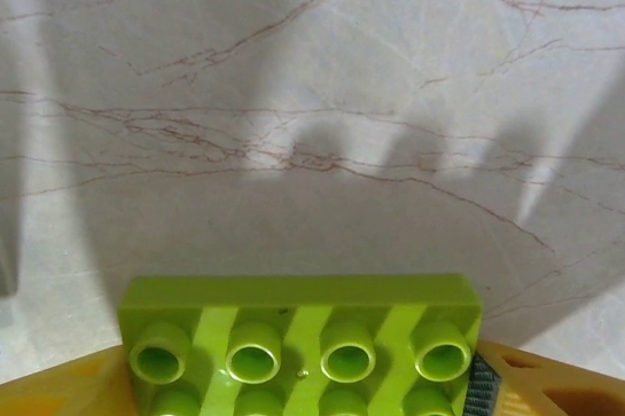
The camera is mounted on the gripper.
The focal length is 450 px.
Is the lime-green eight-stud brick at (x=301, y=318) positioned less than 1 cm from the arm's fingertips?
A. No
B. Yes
A.

